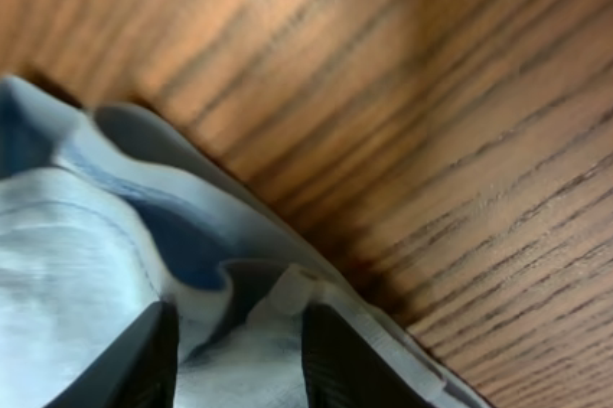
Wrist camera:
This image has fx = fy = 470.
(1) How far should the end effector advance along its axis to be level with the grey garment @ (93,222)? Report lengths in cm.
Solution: 1.4
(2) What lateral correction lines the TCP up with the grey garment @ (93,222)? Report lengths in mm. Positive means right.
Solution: -31
